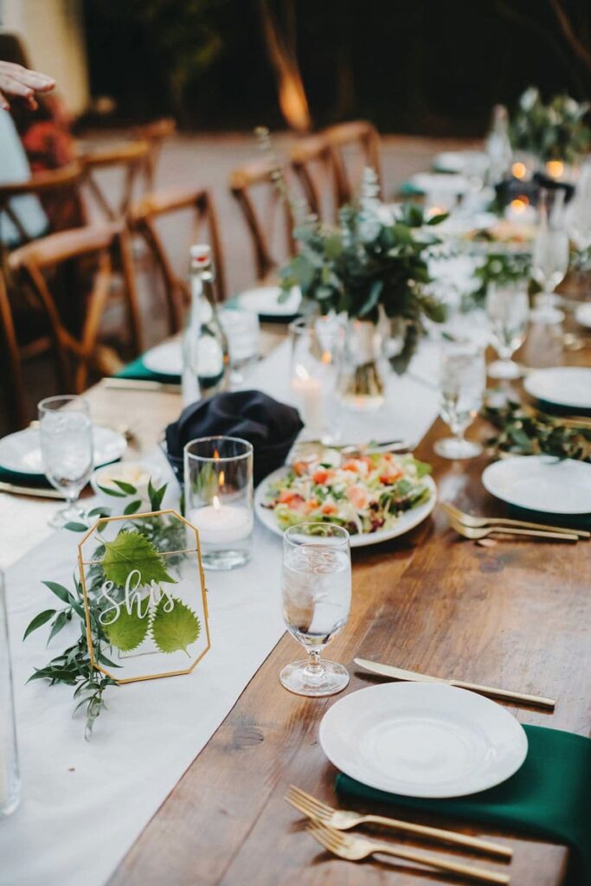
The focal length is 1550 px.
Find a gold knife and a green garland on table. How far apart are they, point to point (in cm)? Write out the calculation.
Gold knife: pixel (456, 683), depth ≈ 153.3 cm
Green garland on table: pixel (74, 605), depth ≈ 155.4 cm
Gap across the image ≈ 38.8 cm
Depth gap = 155.4 - 153.3 = 2.1 cm
Distance = √(gap across the image² + depth gap²) = √(38.8² + 2.1²) = 38.9 cm
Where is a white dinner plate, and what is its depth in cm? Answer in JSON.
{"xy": [422, 740], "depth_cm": 144.0}
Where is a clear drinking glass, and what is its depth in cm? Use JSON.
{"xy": [315, 602], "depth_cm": 149.8}
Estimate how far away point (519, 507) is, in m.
1.906
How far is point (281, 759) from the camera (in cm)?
143.9
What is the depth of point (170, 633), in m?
1.559
